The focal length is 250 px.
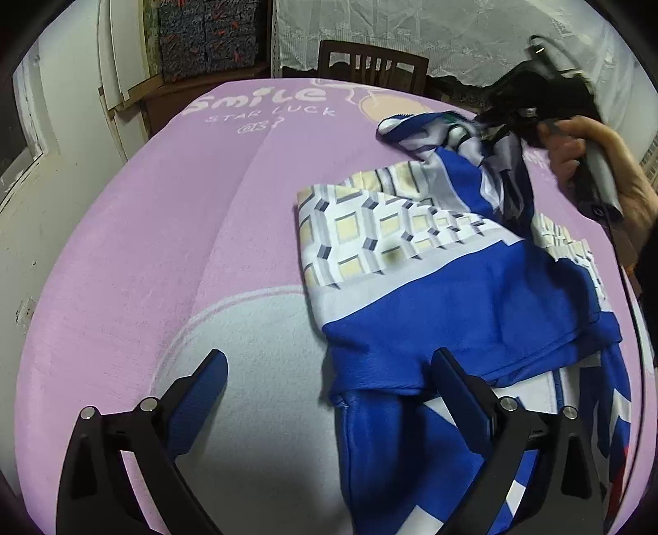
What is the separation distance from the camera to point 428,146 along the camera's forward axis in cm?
23.2

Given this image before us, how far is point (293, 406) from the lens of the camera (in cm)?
11.0

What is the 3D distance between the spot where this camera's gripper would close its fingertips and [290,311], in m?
0.028

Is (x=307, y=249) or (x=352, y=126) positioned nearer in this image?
(x=307, y=249)

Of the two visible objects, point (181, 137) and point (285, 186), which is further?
point (181, 137)

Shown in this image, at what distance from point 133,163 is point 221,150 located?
4.90 inches

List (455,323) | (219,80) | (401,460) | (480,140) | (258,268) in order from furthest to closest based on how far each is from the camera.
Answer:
(219,80) → (480,140) → (258,268) → (455,323) → (401,460)

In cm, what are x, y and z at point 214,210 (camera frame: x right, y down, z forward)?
(-8.9, -5.3, 17.6)

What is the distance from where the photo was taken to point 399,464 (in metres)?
0.091

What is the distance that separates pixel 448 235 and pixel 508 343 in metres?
0.085

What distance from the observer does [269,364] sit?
0.120 metres

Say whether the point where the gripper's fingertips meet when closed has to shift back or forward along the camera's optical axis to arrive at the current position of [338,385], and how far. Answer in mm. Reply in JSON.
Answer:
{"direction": "back", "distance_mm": 26}

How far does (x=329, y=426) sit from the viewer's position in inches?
4.17

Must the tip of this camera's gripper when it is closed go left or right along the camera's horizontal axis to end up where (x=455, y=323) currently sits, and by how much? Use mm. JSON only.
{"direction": "right", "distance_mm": 69}

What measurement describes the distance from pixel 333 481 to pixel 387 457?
2.8 centimetres

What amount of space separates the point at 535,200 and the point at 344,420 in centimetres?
37.8

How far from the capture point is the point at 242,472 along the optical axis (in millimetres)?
88

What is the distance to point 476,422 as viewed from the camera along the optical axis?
0.062 m

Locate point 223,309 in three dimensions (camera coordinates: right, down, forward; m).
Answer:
(-0.060, 0.017, 0.133)

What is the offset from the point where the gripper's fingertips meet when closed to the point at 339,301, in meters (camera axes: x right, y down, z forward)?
(0.005, -0.024, 0.005)

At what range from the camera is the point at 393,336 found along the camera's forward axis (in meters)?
0.118

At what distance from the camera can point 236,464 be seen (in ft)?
0.296

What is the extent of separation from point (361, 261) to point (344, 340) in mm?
54

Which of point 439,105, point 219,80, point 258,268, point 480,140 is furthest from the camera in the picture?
point 219,80

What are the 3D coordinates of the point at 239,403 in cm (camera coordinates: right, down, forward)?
(-4.4, 6.0, 10.8)

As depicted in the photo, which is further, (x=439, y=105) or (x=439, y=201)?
(x=439, y=105)

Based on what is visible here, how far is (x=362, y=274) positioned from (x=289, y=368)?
6.7 cm
